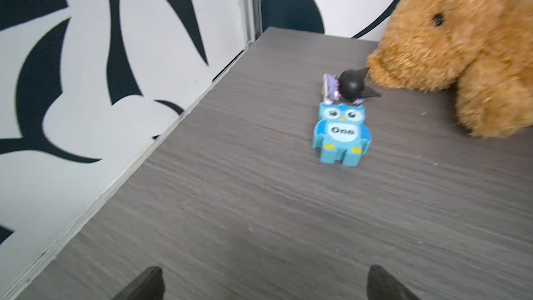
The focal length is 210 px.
distance left right from fingers to the blue owl toy at 341,135 in inches? A rough figure will do. Return JSON. Positive means left.
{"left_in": -3}
Robot, how far are your fingertips from the brown teddy bear at 476,52 in inches? A rough figure will do. Return JSON.
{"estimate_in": 12}
remaining gripper advance to the blue owl toy at 341,135 in inches? A rough figure will do. Return JSON.
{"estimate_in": 6}
